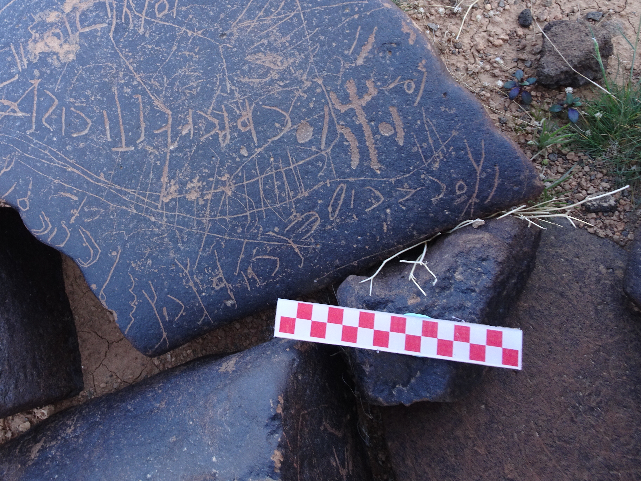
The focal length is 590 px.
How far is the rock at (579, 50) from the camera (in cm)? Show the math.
Edges: (540, 53), (611, 53)
True size ≈ 6.2 cm
Apparent size = 611 - 540 = 71 px
Depth = focal length · true size / apparent size = 590 · 6.2 / 71 = 51.5 cm
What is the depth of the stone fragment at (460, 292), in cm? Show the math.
Edges: (337, 290), (521, 290)
True size ≈ 13.0 cm
Apparent size = 521 - 337 = 184 px
Depth = focal length · true size / apparent size = 590 · 13.0 / 184 = 41.7 cm
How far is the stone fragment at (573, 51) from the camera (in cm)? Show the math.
Edges: (540, 52), (612, 52)
True size ≈ 6.2 cm
Apparent size = 612 - 540 = 72 px
Depth = focal length · true size / apparent size = 590 · 6.2 / 72 = 50.8 cm
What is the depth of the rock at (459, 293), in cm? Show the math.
Edges: (336, 292), (521, 292)
True size ≈ 13.1 cm
Apparent size = 521 - 336 = 185 px
Depth = focal length · true size / apparent size = 590 · 13.1 / 185 = 41.8 cm
